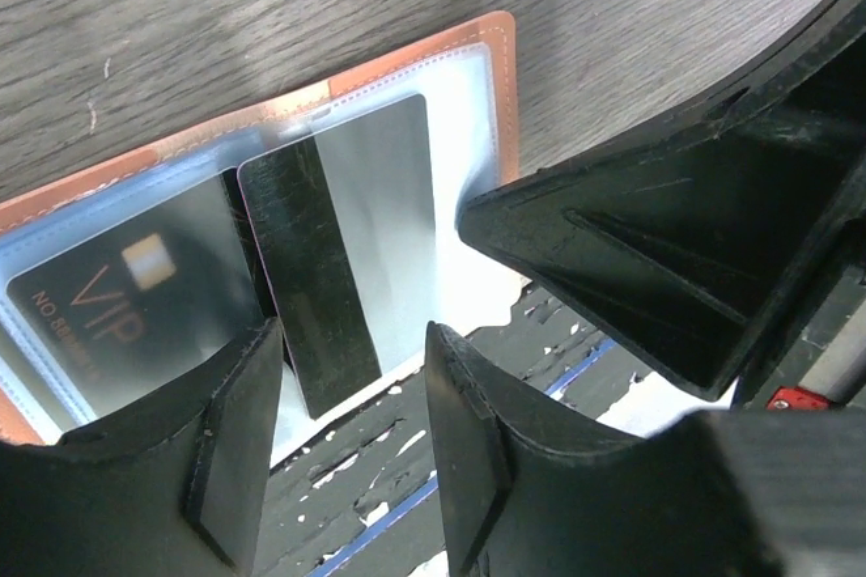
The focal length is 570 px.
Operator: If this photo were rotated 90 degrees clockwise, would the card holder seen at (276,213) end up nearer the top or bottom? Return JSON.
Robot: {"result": "top"}
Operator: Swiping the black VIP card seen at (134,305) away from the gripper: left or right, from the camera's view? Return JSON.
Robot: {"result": "left"}
